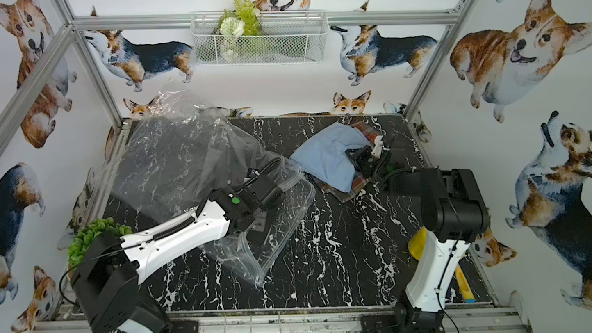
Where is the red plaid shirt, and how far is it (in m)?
(371, 135), 1.141 m
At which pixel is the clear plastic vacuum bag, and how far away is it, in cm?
(185, 149), 114.8 cm
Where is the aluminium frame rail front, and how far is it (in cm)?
(499, 331), 77.7 cm
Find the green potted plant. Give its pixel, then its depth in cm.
(107, 225), 75.9 cm
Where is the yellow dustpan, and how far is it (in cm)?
(463, 286), 81.6 cm
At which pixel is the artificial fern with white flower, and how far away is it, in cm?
(237, 27), 83.0 cm
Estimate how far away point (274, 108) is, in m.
1.26
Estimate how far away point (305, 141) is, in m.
1.15
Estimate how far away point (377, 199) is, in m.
1.00
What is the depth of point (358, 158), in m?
0.95
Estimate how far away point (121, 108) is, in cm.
122.3
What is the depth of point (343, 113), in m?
1.28
